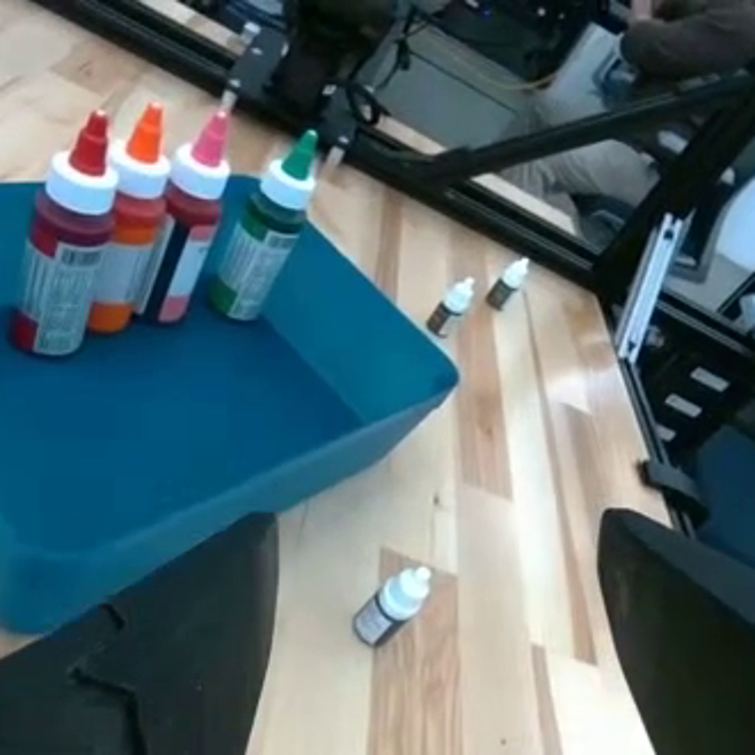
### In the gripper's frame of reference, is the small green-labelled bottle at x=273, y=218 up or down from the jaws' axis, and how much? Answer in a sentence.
In end-effector coordinates, the vertical delta from the gripper's pointing axis to the small green-labelled bottle at x=273, y=218 is 2.0 centimetres up.

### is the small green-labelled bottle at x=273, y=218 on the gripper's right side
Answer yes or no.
no

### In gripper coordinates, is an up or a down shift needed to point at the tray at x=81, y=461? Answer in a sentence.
For pointing at the tray at x=81, y=461, the required vertical shift in the tool frame is down.

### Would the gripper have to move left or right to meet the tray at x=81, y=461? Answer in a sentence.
To reach the tray, the hand has to go left.

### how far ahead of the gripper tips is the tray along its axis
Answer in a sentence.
Projected onto the approach axis, the distance from the fingertips to the tray comes to 21.1 centimetres.

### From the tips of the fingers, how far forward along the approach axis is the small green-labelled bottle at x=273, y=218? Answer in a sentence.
For the fingertips to be even with the small green-labelled bottle at x=273, y=218, the arm must advance 32.5 centimetres.

